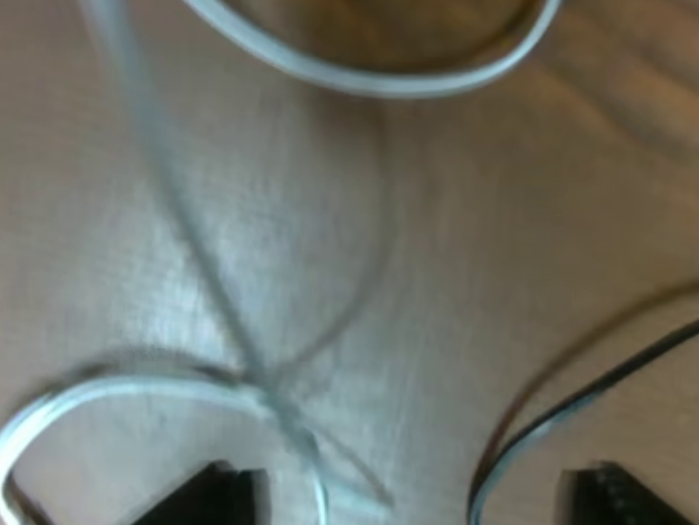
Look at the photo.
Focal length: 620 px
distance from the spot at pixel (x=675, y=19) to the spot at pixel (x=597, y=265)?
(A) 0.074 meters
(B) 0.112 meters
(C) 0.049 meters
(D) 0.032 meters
A

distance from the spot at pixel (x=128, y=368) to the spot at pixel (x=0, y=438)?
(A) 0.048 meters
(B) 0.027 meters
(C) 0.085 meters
A

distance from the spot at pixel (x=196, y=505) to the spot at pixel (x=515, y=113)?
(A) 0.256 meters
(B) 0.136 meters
B

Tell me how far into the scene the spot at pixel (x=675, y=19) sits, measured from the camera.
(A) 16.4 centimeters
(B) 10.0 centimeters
A

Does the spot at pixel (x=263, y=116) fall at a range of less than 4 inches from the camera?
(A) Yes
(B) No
B

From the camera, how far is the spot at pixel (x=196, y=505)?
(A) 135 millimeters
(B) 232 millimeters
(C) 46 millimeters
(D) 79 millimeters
D

